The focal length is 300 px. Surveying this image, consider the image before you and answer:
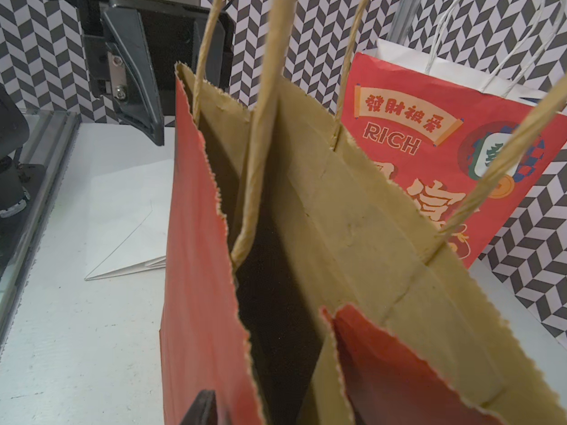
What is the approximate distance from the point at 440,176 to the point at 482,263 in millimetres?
330

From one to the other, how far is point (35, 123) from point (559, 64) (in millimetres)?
844

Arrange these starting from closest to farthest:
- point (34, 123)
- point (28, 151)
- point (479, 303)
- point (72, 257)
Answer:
point (479, 303) → point (72, 257) → point (28, 151) → point (34, 123)

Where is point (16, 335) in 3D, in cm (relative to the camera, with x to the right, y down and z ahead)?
(-27.4, 11.7, 27.7)

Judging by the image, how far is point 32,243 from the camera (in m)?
0.353

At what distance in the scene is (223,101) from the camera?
12.9cm

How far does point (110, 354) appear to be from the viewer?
291 millimetres

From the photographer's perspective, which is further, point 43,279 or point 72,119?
point 72,119

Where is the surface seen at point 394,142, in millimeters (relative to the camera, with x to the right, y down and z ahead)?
(116, -69, 345)

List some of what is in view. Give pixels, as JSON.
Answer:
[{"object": "bag", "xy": [428, 410]}]

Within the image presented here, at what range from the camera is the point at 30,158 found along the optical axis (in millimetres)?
461

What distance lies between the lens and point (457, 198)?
35.4cm

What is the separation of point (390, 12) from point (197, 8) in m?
0.659

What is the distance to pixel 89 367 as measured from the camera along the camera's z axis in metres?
0.277

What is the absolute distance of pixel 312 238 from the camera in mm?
135

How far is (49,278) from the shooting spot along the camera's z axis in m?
0.329

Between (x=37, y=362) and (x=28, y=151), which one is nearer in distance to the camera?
(x=37, y=362)

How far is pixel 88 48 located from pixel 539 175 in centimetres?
41.3
